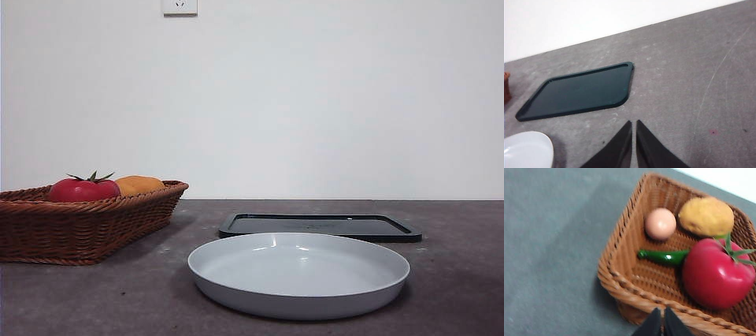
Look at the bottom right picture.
Operator: How far is the orange fruit at (706, 216) from the end of the gripper fingers in centimeters? No need to be exact. Digits only.
Robot: 28
Operator: how far forward along the gripper's axis is the basket at (647, 281) relative to the finger tips
[centimeters] No need to be exact. Digits only.
Robot: 16
Operator: What is the fingertip distance to the green pepper at (663, 256) in centimeters? No need to be exact. Digits only.
Robot: 19
